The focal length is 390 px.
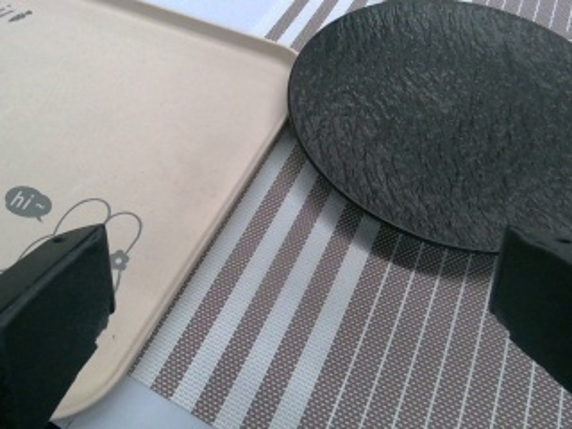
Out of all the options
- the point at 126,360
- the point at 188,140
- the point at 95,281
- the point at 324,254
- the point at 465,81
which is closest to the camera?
the point at 95,281

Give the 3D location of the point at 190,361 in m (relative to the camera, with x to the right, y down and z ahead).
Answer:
(-0.046, 0.071, 0.185)

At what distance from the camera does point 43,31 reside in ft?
0.986

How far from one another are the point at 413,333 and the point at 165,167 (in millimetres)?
171

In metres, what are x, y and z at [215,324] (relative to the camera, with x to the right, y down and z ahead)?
(-0.036, 0.056, 0.195)

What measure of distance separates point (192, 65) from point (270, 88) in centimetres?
6.4

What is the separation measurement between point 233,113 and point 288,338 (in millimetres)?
153

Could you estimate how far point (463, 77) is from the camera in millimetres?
273

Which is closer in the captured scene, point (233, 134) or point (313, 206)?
point (313, 206)

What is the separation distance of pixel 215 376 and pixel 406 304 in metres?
0.103

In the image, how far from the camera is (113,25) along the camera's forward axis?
1.005 feet

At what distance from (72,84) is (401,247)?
0.826 ft

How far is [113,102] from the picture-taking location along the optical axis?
26.5cm

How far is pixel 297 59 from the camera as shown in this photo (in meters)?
0.261

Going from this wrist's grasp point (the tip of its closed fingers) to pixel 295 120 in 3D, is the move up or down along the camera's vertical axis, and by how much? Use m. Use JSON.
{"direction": "up", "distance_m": 0.063}

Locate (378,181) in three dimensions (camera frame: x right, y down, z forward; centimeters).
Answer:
(5.2, -1.9, 22.4)

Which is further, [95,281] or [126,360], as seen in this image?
[126,360]

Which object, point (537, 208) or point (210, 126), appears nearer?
point (537, 208)

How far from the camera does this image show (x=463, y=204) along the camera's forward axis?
221 millimetres

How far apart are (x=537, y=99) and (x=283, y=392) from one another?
24.4cm

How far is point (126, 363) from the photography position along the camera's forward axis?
0.583 ft

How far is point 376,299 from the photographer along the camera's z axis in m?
0.206

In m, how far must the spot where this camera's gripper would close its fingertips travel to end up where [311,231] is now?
0.113

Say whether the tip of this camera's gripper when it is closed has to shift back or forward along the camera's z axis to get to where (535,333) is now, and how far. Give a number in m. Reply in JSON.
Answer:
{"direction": "back", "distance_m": 0.028}

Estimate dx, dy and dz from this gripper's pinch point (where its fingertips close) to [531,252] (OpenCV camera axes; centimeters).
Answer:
(4.9, 0.2, -2.9)

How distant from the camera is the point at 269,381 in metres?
0.184

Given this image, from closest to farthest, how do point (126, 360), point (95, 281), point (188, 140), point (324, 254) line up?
point (95, 281)
point (126, 360)
point (324, 254)
point (188, 140)
